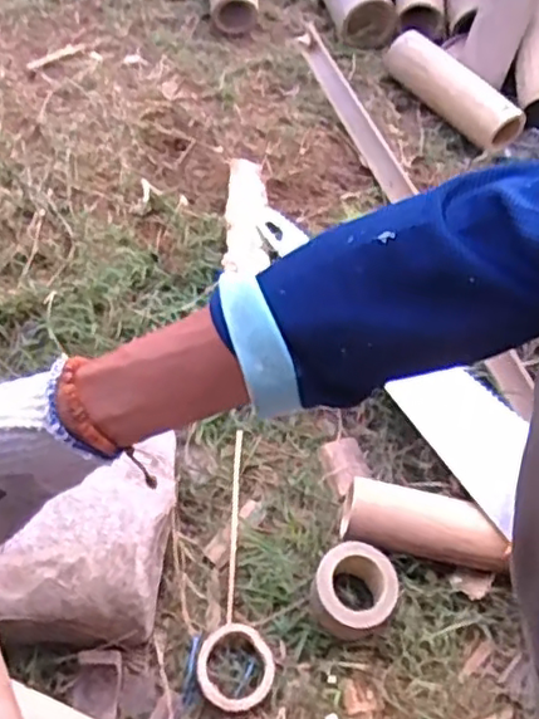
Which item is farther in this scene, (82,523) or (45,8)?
(45,8)

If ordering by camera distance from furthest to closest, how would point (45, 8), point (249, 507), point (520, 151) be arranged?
point (45, 8)
point (520, 151)
point (249, 507)

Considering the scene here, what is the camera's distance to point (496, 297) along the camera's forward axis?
32.9 cm

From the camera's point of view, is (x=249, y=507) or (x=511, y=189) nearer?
(x=511, y=189)

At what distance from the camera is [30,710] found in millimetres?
542

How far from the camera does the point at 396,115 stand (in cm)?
94.8

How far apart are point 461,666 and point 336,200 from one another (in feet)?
1.629

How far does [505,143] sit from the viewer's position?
0.907 meters

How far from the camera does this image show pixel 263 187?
0.858 metres

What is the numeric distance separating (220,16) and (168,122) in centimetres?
22.3

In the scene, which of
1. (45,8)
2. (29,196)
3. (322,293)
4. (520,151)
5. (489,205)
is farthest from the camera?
(45,8)

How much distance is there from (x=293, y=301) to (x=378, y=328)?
45 mm

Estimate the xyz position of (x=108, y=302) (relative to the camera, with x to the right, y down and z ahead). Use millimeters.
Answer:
(-164, -59, 761)

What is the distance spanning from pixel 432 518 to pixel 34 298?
1.464 feet

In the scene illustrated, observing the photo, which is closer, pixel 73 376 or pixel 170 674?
pixel 73 376

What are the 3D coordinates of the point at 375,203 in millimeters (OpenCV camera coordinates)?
(124, -184, 872)

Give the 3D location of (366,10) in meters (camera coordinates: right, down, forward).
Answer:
(0.135, -0.485, 1.016)

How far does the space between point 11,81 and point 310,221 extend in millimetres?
440

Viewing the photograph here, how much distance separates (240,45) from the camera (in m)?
1.030

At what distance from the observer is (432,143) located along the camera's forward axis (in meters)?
0.921

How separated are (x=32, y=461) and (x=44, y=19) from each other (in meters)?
0.843

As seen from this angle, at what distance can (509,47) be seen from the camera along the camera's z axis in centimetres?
102.4

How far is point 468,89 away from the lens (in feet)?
2.969
